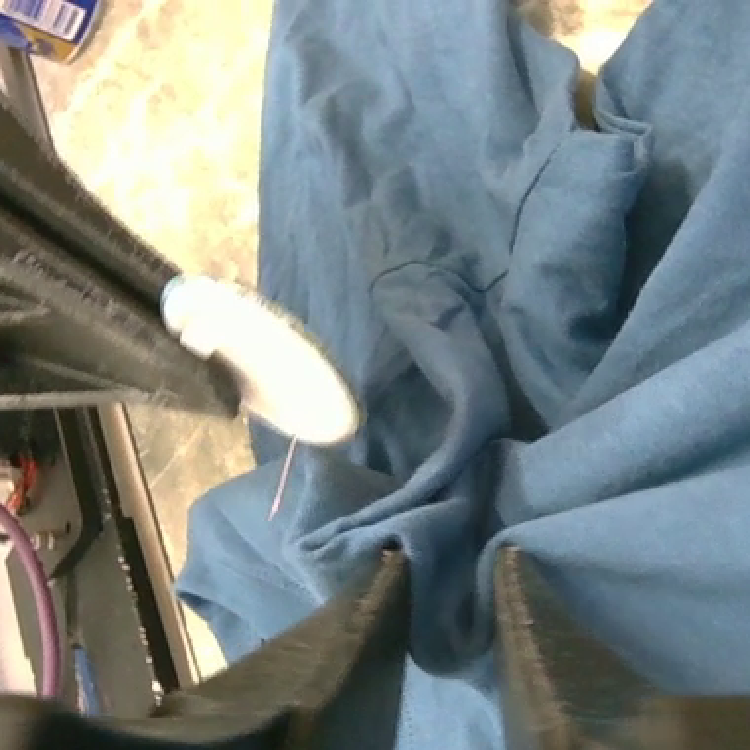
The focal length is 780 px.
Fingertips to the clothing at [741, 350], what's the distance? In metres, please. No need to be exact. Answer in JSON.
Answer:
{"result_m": 0.07}
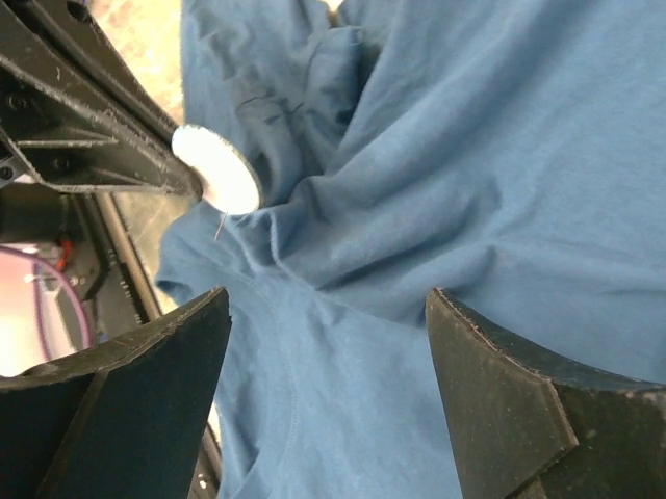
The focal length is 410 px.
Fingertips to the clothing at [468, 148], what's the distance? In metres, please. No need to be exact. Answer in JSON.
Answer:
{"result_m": 0.09}
